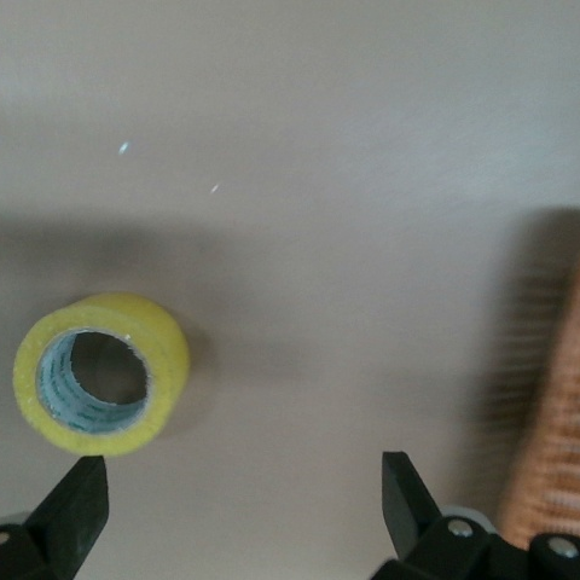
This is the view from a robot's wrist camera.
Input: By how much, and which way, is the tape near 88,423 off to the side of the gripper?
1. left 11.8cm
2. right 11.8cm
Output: 1. left 11.8cm
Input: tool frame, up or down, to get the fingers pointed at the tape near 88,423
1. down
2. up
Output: 1. down
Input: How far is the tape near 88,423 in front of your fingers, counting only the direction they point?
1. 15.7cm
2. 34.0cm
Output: 1. 15.7cm
